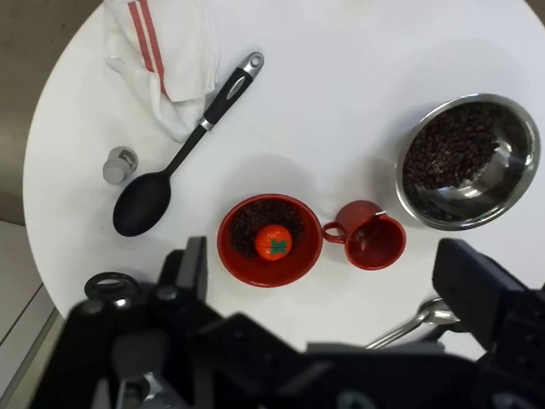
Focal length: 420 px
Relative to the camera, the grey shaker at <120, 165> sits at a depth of 58cm.
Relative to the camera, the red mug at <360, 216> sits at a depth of 66cm.
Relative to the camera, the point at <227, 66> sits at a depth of 60cm.
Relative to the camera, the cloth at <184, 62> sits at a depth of 57cm.
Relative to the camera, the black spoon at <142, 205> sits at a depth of 63cm.
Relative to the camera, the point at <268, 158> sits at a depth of 65cm.
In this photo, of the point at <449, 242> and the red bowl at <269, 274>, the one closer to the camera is the point at <449, 242>.
